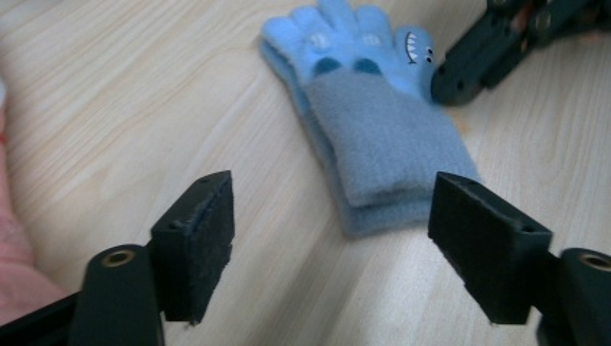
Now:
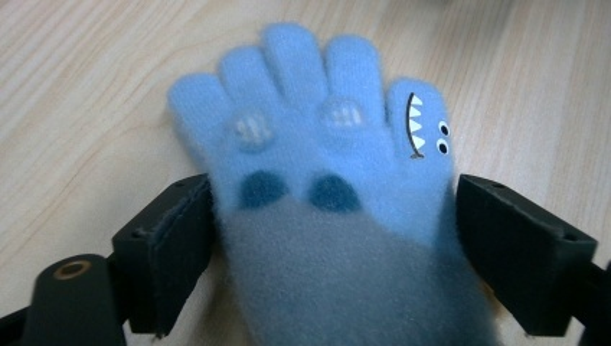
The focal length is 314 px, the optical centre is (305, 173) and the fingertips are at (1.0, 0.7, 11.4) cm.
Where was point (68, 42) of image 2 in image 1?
out of view
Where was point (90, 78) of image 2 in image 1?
[205, 17]
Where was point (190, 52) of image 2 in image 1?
[271, 10]
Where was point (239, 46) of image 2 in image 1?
[303, 6]
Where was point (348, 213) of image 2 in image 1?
[375, 74]
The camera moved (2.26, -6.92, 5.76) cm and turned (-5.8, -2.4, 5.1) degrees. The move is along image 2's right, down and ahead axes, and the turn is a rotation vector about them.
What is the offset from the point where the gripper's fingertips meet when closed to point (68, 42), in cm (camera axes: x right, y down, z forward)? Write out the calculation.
Same point in image 1: out of view, so can't triangulate
Depth ≈ 12.5 cm
Right of the camera ≈ -9.6 cm
Down from the camera ≈ -5.3 cm
From the fingertips = (right, down, depth) - fingertips = (-9.6, -5.3, 12.5) - (1.0, 0.7, 11.4) = (-10.6, -6.0, 1.1) cm
Between the fingers? no
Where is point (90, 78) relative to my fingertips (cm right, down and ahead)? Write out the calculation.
Same point in image 1: (205, 17)
Lens distortion: small
Without the rotation = (205, 17) rotated by (5.8, 2.4, -5.1) degrees = (199, -13)
Disparity in x = 199 - 90 = 109 px
Pixels from centre = 199 - 305 = -106 px
Depth = (focal length · move right - pixels from centre · move ahead) / disparity = (314 · 2.26 - (-106) · 5.76) / 109 = (709.64 - (-610.56)) / 109 = 1320.2 / 109 = 12.1 cm
Right of the camera = (x - centre x) · depth / focal length = (90 - 305) · 12.1 / 314 = -8.3 cm
Down from the camera = (y - centre y) · depth / focal length = (78 - 173) · 12.1 / 314 = -3.7 cm
From the fingertips = (right, down, depth) - fingertips = (-8.3, -3.7, 12.1) - (1.0, 0.7, 11.4) = (-9.3, -4.4, 0.7) cm
Between the fingers? no
